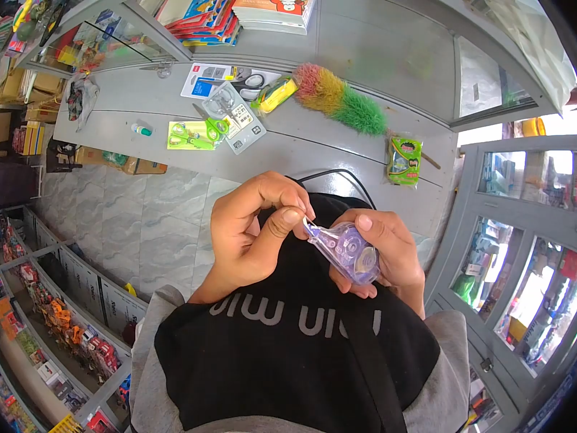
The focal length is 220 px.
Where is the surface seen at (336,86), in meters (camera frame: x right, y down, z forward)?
(0.104, -0.272, 0.400)

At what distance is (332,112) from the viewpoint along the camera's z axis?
44.2cm

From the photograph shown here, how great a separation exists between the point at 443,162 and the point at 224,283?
576 mm

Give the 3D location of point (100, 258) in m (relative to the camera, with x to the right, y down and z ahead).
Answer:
(-1.890, 0.442, 1.617)

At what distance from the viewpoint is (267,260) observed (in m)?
0.153

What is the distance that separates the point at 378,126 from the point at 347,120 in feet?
0.229

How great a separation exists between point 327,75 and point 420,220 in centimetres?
41.1

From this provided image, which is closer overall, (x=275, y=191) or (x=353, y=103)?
(x=275, y=191)

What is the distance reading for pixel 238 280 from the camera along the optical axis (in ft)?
0.557

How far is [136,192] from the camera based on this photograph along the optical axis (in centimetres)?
140.4

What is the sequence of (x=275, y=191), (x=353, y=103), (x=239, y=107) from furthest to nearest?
(x=239, y=107)
(x=353, y=103)
(x=275, y=191)

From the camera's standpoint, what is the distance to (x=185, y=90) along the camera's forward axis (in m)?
0.474

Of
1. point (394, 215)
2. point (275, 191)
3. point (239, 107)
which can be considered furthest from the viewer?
point (239, 107)

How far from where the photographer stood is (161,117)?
493mm

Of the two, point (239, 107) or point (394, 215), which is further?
point (239, 107)

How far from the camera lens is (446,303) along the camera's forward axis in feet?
3.173

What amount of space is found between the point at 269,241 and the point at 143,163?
1.302 meters

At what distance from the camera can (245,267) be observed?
6.15 inches

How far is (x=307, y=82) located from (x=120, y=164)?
1.159 meters

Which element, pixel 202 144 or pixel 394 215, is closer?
pixel 394 215

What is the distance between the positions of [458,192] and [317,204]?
132.4 cm

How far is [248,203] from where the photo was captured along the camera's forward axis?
143 mm

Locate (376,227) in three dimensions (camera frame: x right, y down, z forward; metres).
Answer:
(0.069, 0.009, 0.166)
